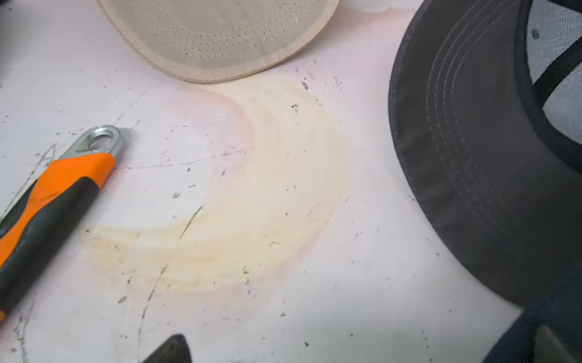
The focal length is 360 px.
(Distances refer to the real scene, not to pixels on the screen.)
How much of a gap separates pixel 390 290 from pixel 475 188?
6.1 centimetres

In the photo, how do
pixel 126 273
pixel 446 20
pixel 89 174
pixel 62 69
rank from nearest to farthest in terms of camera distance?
pixel 446 20, pixel 126 273, pixel 89 174, pixel 62 69

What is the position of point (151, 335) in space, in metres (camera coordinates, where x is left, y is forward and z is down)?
(0.056, 0.171, 0.059)

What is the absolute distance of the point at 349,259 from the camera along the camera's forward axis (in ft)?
0.59

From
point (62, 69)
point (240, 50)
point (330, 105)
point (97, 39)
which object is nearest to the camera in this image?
point (330, 105)

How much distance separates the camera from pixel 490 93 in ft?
0.57

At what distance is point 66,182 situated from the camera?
20.5 centimetres

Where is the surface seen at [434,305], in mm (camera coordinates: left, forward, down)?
(-67, 161, 53)

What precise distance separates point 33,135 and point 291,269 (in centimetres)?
18.1

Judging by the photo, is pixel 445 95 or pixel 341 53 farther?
pixel 341 53

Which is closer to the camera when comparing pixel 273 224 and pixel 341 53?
pixel 273 224

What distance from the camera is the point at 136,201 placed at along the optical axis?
212mm

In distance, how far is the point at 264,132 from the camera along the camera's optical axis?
9.21 inches

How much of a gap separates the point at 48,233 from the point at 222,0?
0.571ft

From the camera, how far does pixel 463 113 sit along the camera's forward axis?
17.5 centimetres

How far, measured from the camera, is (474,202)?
161mm

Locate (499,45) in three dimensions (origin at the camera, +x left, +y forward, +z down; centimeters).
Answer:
(-11.1, 16.9, -6.7)

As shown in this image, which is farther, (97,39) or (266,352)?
(97,39)

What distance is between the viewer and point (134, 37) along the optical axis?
0.862ft

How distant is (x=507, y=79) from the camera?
0.17 metres

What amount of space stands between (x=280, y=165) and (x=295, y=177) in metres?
0.01

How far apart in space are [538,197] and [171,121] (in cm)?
21.8

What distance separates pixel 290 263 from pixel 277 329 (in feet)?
0.09
